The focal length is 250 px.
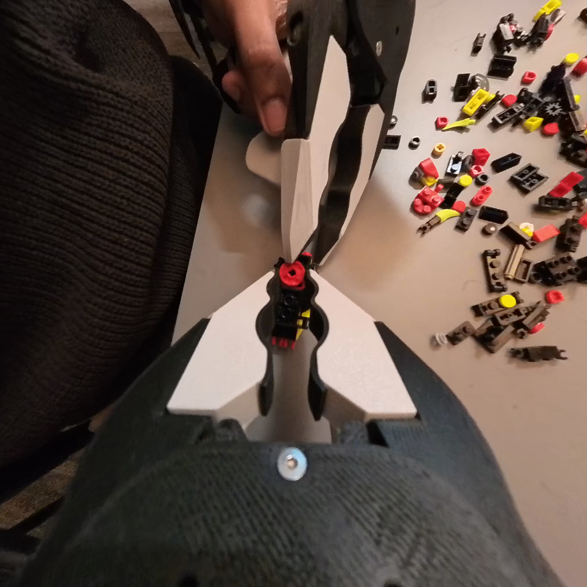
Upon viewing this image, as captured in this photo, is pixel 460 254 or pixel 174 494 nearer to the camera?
pixel 174 494

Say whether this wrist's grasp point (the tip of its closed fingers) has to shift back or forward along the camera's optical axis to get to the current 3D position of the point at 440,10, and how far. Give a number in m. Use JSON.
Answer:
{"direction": "forward", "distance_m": 0.056}

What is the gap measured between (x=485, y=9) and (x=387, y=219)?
0.673 ft

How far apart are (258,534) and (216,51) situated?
1.44 meters

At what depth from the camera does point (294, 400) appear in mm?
163

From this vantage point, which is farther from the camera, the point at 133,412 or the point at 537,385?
the point at 537,385

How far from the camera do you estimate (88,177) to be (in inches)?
5.17

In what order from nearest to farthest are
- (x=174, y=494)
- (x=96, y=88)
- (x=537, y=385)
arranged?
(x=174, y=494)
(x=96, y=88)
(x=537, y=385)

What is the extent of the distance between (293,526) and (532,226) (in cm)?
21.5

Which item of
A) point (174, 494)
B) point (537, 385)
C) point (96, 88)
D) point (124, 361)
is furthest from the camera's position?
point (124, 361)

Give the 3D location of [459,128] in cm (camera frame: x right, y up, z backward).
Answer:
(12.6, 12.5, -18.7)

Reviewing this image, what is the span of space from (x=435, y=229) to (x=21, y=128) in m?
0.24

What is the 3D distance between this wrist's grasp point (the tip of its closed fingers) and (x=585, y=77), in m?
0.27

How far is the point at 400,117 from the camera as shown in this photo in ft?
0.64

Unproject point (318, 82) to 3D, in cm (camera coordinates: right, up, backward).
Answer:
(1.1, 9.1, -10.6)

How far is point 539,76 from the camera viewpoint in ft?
0.62

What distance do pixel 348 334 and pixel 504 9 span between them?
1.029 feet

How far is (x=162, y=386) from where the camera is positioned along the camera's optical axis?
69 millimetres

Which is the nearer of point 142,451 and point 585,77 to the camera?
point 142,451

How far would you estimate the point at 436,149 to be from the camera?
0.18 m

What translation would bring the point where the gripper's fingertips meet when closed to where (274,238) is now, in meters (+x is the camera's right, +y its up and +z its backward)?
(-0.014, 0.027, -0.034)

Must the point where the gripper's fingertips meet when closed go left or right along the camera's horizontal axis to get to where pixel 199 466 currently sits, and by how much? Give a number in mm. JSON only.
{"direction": "left", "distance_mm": 19}

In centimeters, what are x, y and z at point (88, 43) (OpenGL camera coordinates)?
(-10.6, 12.9, -12.7)

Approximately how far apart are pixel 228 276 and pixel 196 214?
0.06m

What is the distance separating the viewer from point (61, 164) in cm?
12.6

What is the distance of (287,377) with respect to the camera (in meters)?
0.17

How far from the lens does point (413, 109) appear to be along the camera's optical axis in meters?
0.20
